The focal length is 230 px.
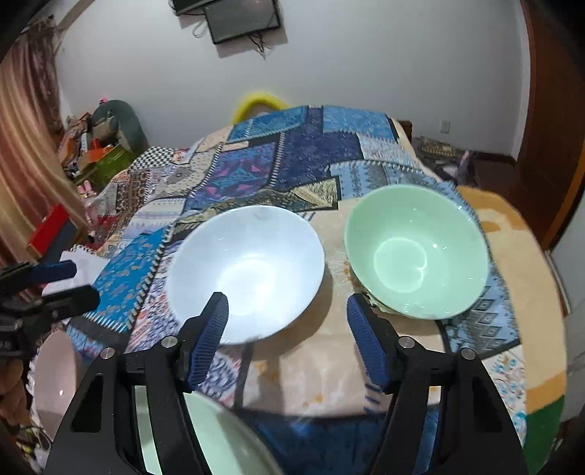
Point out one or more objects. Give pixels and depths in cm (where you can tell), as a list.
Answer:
- green bowl [417,252]: 21.6 cm
- white bowl [249,270]: 23.9 cm
- pink plate [55,376]
- green plate [219,439]
- patchwork-covered table [307,154]: 47.2 cm

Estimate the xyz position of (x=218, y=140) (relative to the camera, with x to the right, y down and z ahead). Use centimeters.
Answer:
(-22.9, -34.3, 67.8)

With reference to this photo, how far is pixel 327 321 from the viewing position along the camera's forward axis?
0.186 metres

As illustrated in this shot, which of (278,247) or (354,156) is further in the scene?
(354,156)

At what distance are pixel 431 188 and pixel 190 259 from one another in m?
0.312

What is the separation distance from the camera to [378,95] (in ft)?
3.617

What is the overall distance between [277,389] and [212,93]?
154.3 centimetres

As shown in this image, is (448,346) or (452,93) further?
(452,93)

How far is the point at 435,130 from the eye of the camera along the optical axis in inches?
47.25

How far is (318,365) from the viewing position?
15.8 cm

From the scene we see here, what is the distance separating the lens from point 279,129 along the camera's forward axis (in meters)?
0.597

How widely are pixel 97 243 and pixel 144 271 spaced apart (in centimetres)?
71.7

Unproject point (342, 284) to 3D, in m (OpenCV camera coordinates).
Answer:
(0.054, 0.040, 0.210)

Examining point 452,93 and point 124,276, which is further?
point 452,93

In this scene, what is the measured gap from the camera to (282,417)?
0.429ft

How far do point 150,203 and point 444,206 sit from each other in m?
0.622

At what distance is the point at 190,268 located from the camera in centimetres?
21.3

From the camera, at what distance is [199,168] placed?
0.623 meters
